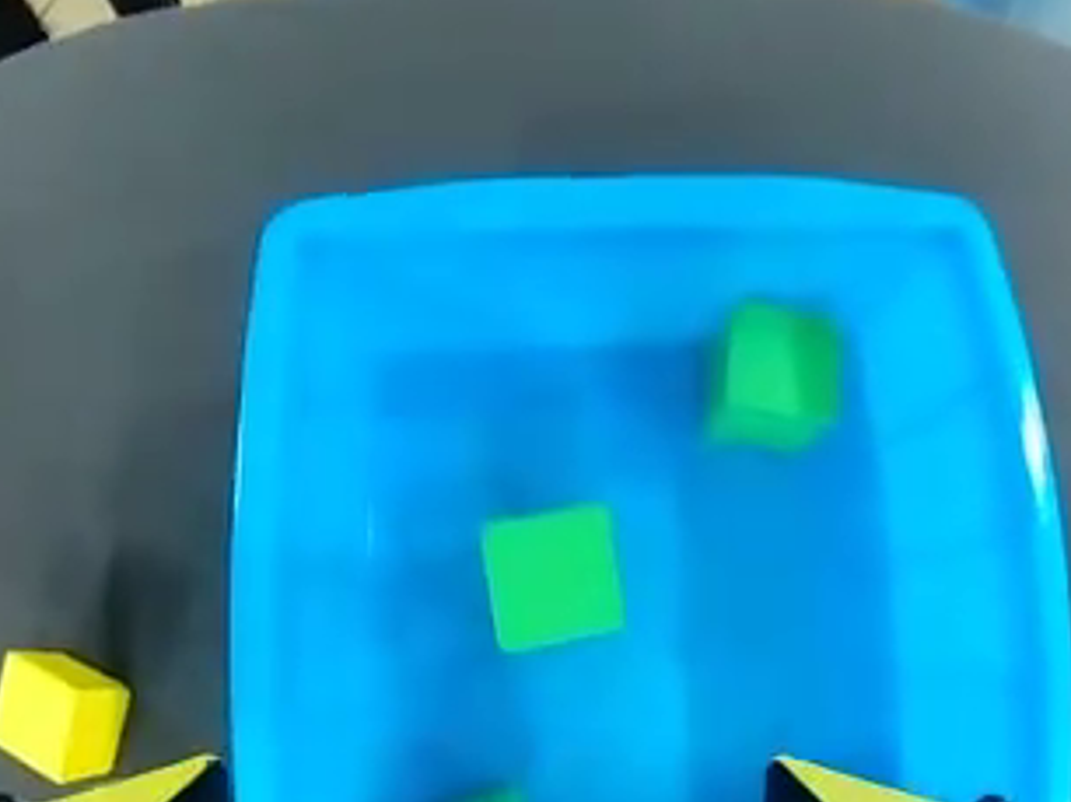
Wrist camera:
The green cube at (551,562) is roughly 30 mm across.
